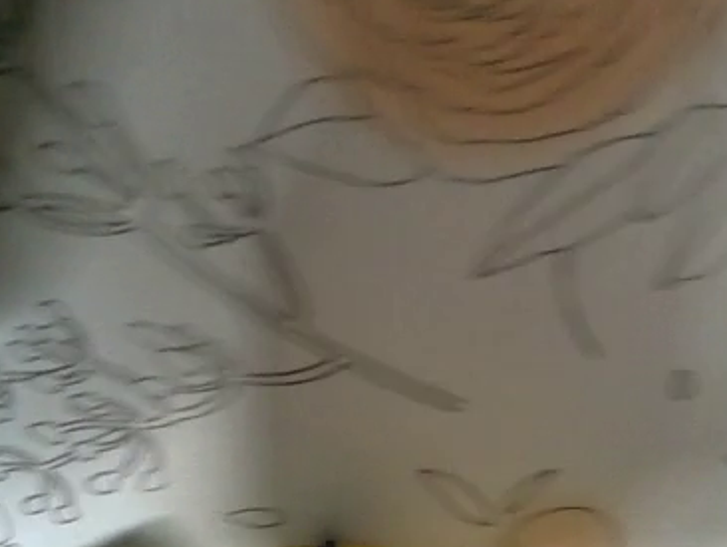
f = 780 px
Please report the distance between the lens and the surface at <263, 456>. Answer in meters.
0.088 meters

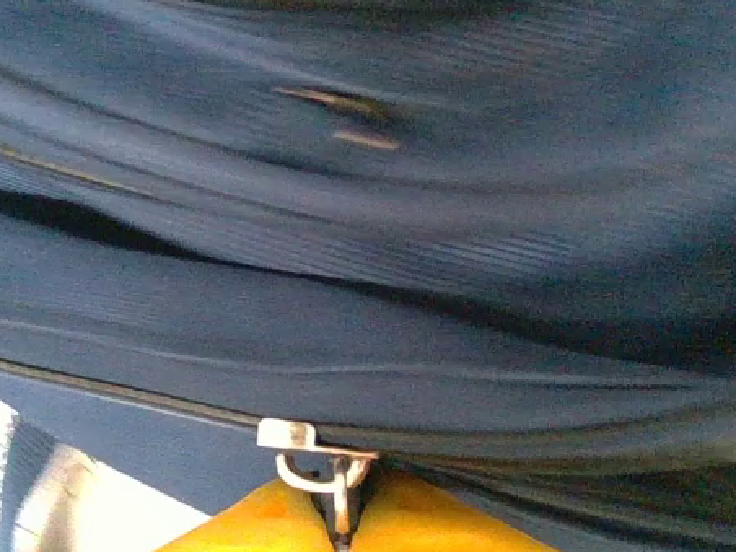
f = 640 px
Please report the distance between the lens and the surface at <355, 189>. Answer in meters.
0.088 meters

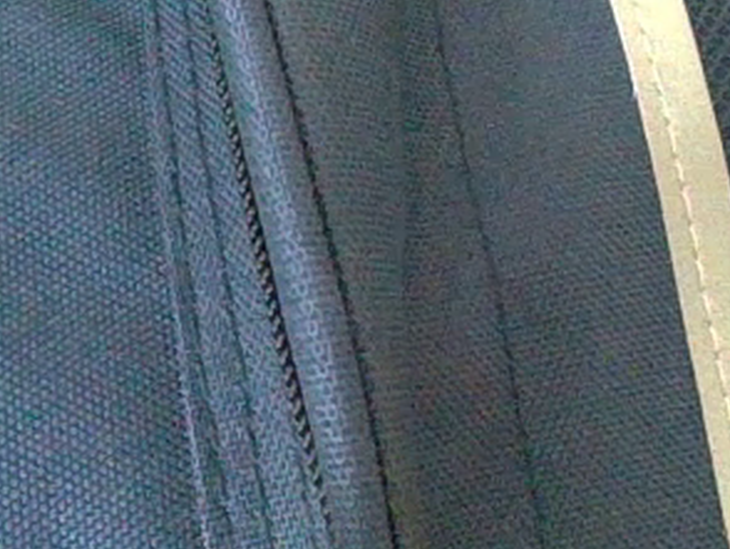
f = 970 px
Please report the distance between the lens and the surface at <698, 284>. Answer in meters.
0.127 meters

